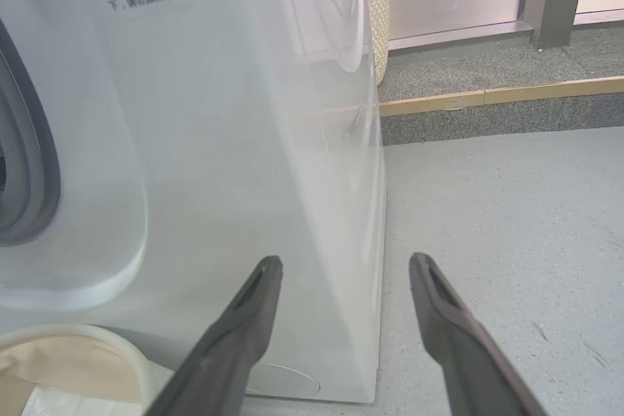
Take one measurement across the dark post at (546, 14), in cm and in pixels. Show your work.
Actual size ≈ 12.9 cm
Endpoints: (523, 14), (575, 16)
Size in the image = √((575 − 523)² + (16 − 14)²) = 52 px
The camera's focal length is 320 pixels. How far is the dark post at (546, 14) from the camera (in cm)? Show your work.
Depth = focal length × actual size ÷ size in the image = 320 × 12.9 ÷ 52 = 79.4 cm
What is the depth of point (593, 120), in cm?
73.2
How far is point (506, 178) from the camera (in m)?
0.673
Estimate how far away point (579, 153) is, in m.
0.692
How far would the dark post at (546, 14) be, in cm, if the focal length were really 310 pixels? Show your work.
Depth = focal length × actual size ÷ size in the image = 310 × 12.9 ÷ 52 = 76.9 cm
